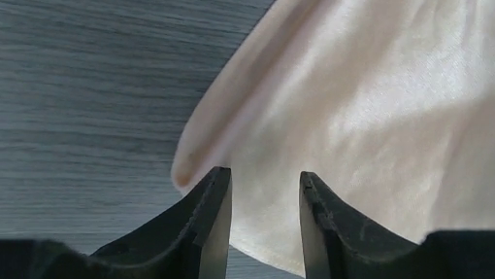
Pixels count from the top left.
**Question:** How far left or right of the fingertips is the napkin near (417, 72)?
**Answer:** right: 7.8 centimetres

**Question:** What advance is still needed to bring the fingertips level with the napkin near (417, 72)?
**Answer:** 6.6 centimetres

